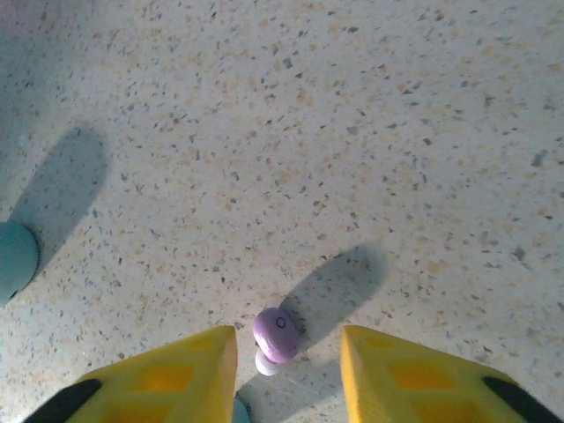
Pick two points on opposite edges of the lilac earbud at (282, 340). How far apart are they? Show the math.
Real size: about 1.7 cm
Edges: (256, 342), (298, 339)
Size in pixels = sqrt((298 - 256)^2 + (342 - 339)^2) = 42 px
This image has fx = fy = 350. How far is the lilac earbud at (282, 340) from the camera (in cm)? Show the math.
Depth = focal length * real size / size in pixels = 350 * 1.7 / 42 = 14.2 cm
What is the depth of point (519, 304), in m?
0.114
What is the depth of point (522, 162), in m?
0.114
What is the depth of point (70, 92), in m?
0.186
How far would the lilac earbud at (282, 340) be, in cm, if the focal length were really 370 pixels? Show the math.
Depth = focal length * real size / size in pixels = 370 * 1.7 / 42 = 15.0 cm
